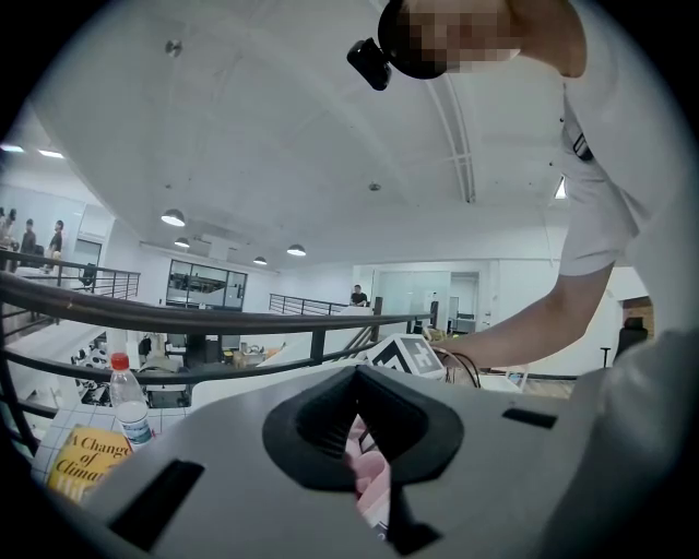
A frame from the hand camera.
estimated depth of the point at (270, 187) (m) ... 3.12
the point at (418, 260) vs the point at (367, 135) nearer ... point at (367, 135)
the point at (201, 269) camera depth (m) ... 4.49
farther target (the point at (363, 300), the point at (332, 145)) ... point at (363, 300)
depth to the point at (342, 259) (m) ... 4.45
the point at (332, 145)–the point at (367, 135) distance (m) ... 0.58
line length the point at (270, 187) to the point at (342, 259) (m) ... 2.51
